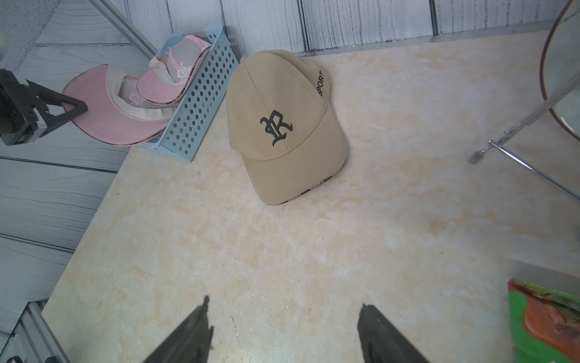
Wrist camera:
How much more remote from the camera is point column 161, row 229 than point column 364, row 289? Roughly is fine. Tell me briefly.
About 0.17 metres.
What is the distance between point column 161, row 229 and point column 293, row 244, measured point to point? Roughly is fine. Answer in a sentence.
They're about 0.29 metres apart.
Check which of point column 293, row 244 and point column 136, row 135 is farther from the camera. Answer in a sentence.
Point column 136, row 135 lies farther out.
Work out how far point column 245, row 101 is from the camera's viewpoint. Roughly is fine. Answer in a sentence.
It's roughly 0.30 metres from the lens.
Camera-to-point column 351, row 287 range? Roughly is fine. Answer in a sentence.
It's about 0.25 metres away.
